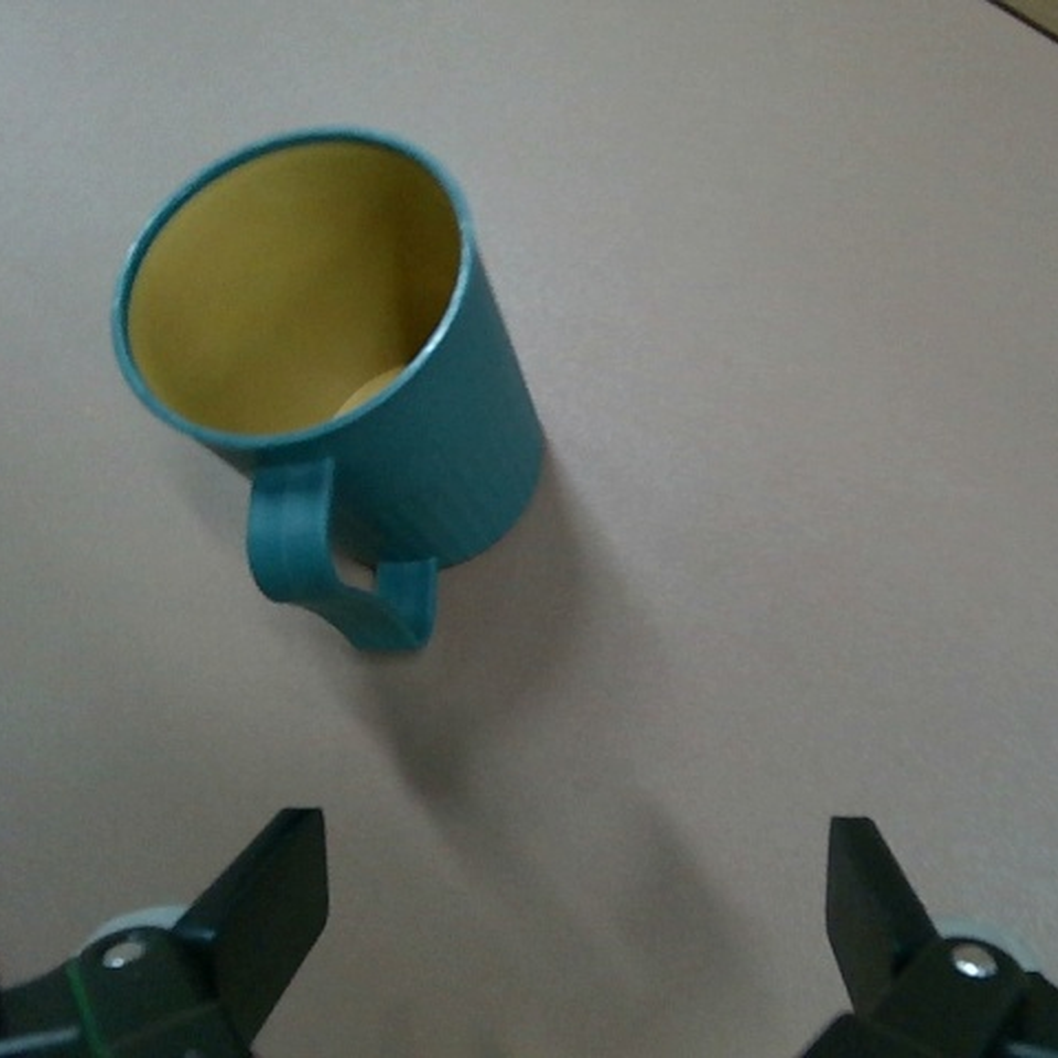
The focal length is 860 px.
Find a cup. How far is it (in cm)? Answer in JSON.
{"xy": [309, 325], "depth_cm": 24.4}
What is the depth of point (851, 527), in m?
0.253
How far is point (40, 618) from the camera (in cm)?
26.7
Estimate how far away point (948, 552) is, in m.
0.248
